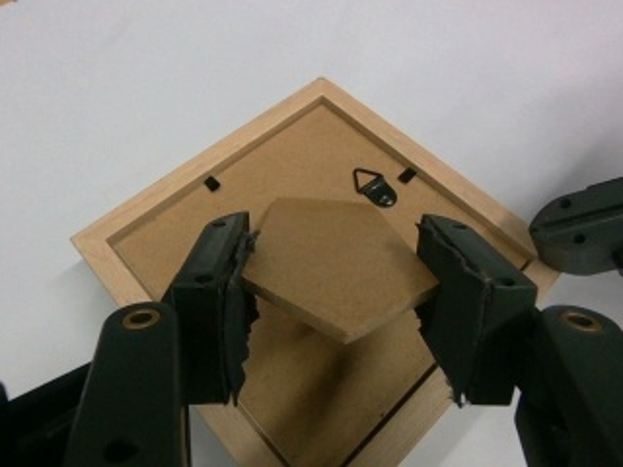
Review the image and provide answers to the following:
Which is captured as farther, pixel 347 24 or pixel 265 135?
pixel 347 24

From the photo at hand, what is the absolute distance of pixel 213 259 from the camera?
7.7 cm

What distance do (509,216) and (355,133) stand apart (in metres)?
0.07

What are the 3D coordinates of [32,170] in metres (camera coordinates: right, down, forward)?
(-0.131, -0.030, 0.192)

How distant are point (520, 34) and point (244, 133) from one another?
18.5 cm

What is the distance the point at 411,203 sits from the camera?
0.15 m

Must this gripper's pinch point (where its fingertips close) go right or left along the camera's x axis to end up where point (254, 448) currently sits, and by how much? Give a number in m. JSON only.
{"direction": "left", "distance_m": 0.021}

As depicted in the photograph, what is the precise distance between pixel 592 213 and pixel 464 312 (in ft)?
0.23

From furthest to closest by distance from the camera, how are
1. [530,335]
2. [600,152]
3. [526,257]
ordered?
[600,152], [526,257], [530,335]

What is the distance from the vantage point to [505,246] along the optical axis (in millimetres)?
147

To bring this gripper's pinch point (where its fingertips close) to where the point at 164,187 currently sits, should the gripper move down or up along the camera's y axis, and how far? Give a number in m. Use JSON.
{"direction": "up", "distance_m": 0.024}

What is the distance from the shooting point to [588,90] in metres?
0.23

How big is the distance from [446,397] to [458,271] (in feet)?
0.19

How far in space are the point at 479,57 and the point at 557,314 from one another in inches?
8.29

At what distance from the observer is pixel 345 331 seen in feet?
0.23

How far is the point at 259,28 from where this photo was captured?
24.5 centimetres

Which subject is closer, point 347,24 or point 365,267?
point 365,267

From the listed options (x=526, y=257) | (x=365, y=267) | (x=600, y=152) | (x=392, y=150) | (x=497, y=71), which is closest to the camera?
(x=365, y=267)

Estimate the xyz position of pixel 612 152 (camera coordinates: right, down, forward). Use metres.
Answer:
(0.143, -0.039, 0.205)

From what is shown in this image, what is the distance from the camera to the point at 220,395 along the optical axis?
7.3cm

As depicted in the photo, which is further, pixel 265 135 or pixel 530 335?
pixel 265 135

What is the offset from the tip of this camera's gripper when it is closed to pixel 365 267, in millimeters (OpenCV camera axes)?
(6, 0, -23)

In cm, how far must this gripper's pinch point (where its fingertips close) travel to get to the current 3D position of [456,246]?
3.9

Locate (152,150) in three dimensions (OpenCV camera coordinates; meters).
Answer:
(-0.076, -0.040, 0.199)

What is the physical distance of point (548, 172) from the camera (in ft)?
0.65

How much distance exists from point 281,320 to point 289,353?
0.01 meters

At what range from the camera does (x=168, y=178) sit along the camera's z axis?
15.4cm
